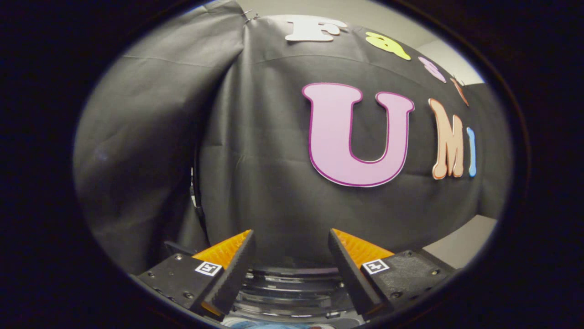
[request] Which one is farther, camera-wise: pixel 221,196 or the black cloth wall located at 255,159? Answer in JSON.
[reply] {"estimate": "black cloth wall located at 255,159"}
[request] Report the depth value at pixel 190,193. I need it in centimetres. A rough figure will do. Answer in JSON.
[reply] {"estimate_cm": 30}
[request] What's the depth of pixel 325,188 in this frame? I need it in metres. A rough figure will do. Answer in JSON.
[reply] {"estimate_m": 0.36}
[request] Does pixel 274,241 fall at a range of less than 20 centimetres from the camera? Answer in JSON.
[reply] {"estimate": false}
